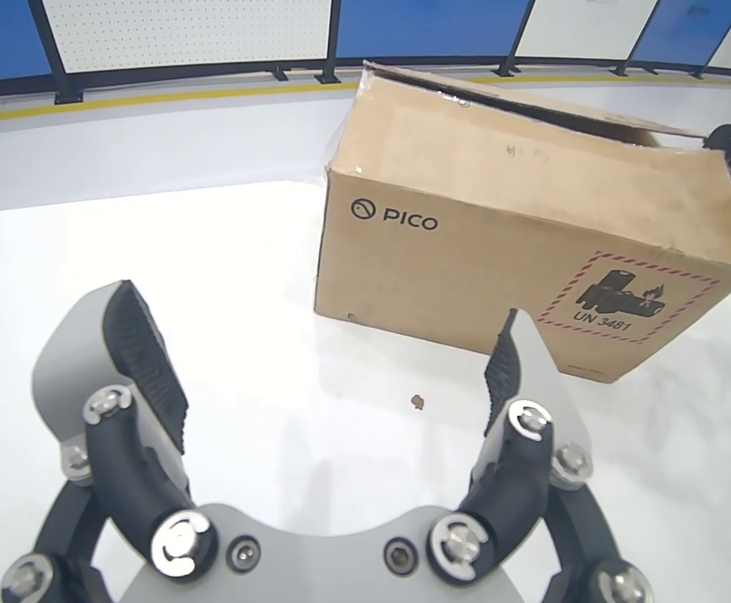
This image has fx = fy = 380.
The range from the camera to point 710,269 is 0.27 m.
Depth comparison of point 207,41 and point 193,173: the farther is point 207,41.
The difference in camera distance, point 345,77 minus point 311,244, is 1.98 m.
